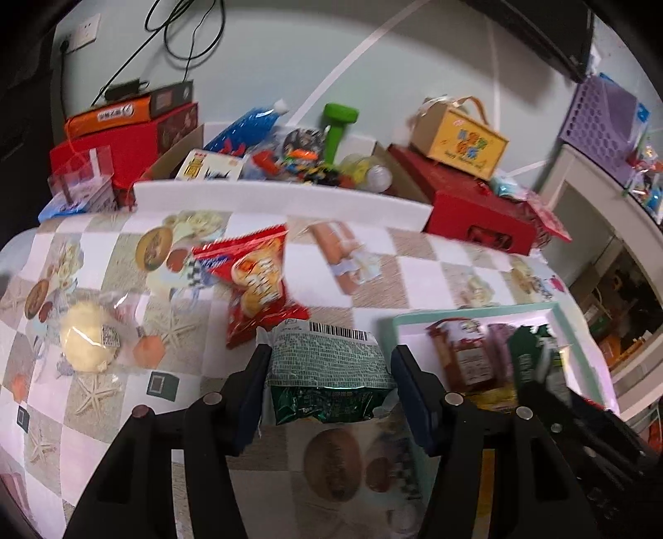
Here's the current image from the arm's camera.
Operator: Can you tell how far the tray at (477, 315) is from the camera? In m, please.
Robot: about 0.227 metres
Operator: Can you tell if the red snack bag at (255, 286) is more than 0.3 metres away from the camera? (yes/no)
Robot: no
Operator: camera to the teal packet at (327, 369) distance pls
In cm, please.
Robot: about 10.0 centimetres
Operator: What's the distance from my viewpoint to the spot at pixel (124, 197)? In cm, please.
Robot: about 33.4 centimetres
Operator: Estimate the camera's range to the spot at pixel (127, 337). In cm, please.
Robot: about 15.7 centimetres
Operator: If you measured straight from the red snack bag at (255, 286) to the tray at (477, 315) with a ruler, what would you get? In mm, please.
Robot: about 210 millimetres
